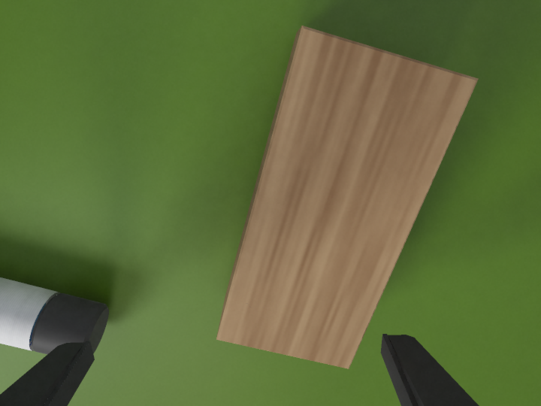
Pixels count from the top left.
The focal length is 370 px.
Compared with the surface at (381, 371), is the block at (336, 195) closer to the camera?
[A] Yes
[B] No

[A] Yes

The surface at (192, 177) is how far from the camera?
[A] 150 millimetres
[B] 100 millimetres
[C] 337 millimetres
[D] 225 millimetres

[B] 100 millimetres

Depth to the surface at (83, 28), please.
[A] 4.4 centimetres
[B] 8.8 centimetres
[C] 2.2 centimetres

[B] 8.8 centimetres

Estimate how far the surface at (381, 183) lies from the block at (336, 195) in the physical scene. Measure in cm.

1.0 centimetres

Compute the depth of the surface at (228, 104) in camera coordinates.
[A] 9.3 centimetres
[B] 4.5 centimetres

[A] 9.3 centimetres

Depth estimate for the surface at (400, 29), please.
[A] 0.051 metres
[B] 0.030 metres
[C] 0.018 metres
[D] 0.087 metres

[D] 0.087 metres

